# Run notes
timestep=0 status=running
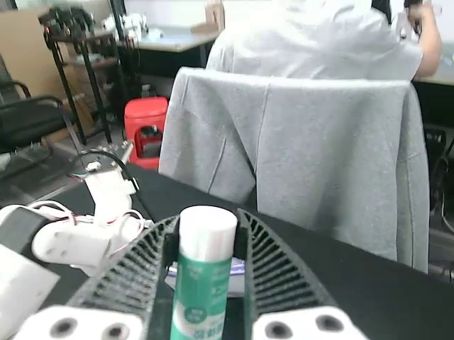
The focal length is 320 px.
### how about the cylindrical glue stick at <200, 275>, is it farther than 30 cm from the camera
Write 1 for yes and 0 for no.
0

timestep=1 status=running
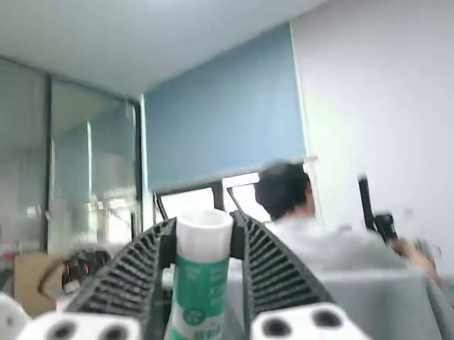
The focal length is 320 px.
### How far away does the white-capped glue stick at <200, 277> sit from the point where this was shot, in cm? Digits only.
11.7

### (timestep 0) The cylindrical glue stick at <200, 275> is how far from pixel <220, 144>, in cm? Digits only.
62.8

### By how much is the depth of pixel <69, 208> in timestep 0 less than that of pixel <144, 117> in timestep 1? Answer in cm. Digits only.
296.4

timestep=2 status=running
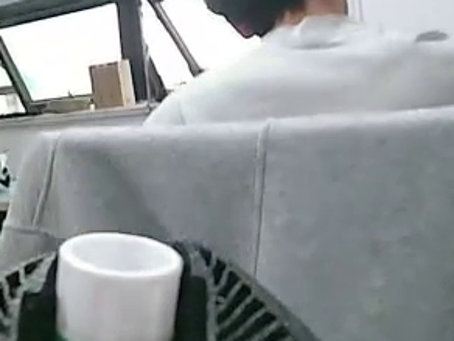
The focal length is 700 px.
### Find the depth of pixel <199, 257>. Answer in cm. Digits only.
12.7

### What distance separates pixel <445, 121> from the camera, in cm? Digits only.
46.9

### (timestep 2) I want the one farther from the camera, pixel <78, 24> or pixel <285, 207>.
pixel <78, 24>

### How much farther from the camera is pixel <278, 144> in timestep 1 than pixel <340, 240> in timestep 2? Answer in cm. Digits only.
201.4

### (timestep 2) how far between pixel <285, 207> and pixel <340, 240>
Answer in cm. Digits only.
4.3

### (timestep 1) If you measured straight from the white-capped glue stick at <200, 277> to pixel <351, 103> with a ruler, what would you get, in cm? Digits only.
221.9

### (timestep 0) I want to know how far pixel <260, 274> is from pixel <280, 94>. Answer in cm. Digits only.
56.7

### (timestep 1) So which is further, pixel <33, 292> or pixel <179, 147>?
pixel <179, 147>

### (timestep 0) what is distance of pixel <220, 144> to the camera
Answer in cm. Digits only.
74.2

